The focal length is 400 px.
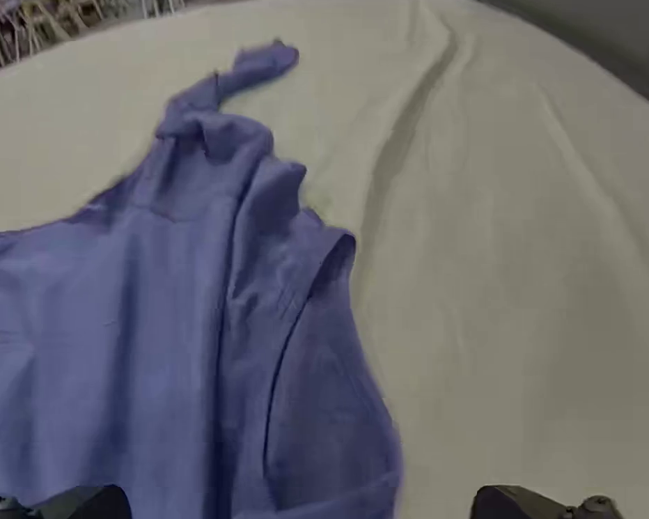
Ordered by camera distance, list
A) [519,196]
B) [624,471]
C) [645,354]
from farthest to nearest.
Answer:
1. [519,196]
2. [645,354]
3. [624,471]

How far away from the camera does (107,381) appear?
17.8cm

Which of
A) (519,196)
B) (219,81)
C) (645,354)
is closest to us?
(645,354)

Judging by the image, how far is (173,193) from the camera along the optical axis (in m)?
0.28

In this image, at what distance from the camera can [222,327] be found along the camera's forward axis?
0.20m

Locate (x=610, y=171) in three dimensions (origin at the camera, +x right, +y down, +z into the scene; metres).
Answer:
(0.287, -0.097, 0.330)

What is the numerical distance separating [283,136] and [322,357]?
0.24 metres

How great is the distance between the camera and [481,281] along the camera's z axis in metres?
0.23

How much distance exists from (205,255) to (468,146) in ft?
0.84

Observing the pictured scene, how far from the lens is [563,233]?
10.37 inches

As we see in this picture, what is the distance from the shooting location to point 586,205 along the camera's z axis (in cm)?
28.7

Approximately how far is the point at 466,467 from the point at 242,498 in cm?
10.0

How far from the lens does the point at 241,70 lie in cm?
47.2

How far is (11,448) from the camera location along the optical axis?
0.15 meters

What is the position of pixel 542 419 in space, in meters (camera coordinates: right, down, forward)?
(0.110, 0.076, 0.168)

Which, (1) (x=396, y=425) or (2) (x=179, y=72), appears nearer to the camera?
(1) (x=396, y=425)

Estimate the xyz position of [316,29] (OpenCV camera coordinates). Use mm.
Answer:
(-9, -428, 662)

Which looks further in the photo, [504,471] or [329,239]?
[329,239]

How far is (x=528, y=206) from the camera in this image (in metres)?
0.28

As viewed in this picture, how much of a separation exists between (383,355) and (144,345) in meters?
0.13

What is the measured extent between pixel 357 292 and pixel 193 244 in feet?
0.35

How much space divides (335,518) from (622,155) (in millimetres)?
452

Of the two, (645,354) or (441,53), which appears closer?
(645,354)
